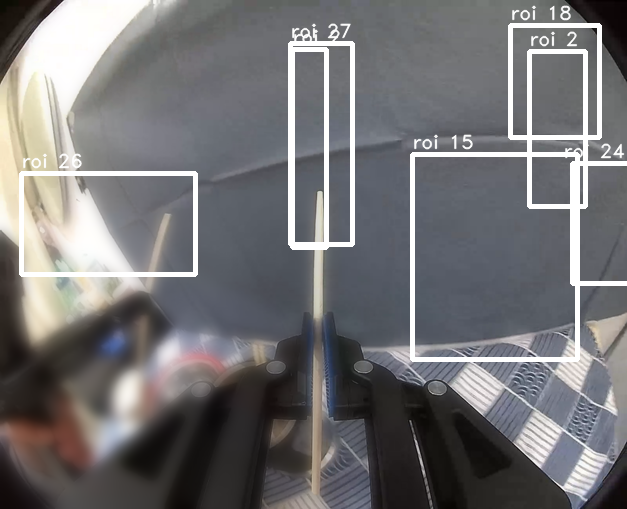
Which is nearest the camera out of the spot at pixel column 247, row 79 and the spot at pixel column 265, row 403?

The spot at pixel column 265, row 403.

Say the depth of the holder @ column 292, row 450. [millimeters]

163 millimeters.

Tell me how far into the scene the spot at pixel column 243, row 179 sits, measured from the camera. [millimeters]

243 millimeters.

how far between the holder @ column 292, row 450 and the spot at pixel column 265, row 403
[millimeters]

161 millimeters.

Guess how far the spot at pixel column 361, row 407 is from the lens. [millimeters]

64 millimeters.

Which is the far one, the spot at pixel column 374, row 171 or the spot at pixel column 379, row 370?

The spot at pixel column 374, row 171.

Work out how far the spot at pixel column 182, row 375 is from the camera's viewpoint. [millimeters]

371 millimeters.

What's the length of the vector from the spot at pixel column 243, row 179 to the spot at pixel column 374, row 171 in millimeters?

137 millimeters.

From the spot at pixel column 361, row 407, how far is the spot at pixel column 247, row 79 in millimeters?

258 millimeters.

